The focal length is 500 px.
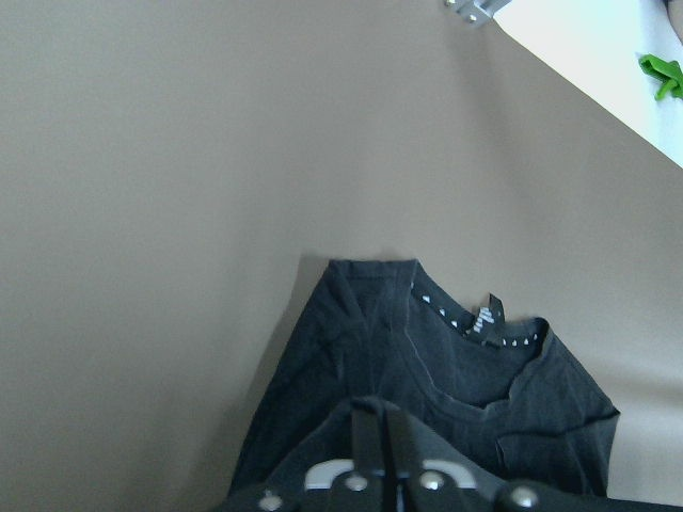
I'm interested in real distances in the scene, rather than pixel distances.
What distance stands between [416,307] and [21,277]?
274 mm

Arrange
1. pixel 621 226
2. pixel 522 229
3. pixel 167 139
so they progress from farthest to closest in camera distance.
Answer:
1. pixel 621 226
2. pixel 522 229
3. pixel 167 139

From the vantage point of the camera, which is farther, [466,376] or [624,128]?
[624,128]

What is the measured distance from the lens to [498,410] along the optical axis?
16.83 inches

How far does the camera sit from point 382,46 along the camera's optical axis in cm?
46.6

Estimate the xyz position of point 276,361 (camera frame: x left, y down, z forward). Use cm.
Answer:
(4.3, 6.8, 33.1)

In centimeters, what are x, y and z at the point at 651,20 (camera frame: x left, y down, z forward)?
(-62.7, -48.2, 99.8)

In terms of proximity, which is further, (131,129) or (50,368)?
(131,129)

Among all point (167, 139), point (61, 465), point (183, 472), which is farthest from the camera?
point (167, 139)

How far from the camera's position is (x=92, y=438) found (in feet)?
0.861

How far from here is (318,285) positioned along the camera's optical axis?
0.363 m

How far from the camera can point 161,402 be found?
28.6 centimetres

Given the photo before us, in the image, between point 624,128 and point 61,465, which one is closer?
point 61,465

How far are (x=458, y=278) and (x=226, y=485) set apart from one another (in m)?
0.259

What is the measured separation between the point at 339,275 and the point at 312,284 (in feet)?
0.078

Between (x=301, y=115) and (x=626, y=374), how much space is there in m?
0.478

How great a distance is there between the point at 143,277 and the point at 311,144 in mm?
169

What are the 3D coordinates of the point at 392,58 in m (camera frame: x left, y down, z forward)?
(-0.048, -0.190, 0.470)

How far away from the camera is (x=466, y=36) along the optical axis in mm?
530

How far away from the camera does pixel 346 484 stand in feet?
0.355

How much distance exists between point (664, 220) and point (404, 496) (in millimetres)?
758

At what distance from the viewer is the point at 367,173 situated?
42.1 centimetres

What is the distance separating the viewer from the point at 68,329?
26.9 centimetres
